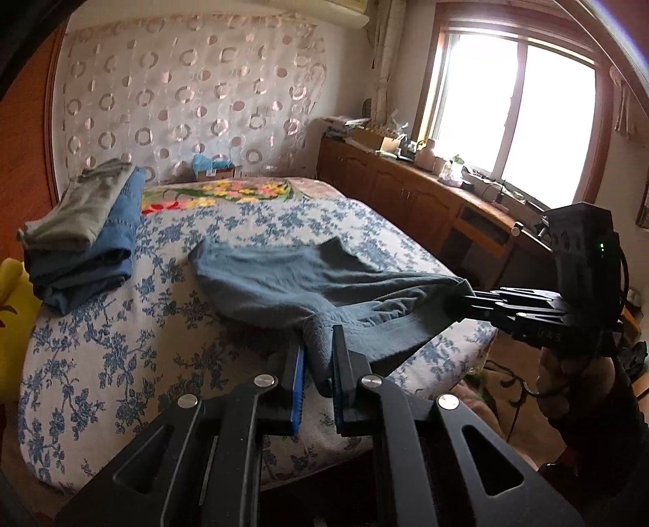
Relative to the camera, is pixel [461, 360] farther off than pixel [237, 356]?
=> yes
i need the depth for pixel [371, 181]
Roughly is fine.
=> about 171 centimetres
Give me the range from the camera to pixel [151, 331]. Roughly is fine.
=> about 21 centimetres
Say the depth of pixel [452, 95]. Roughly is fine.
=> about 137 centimetres
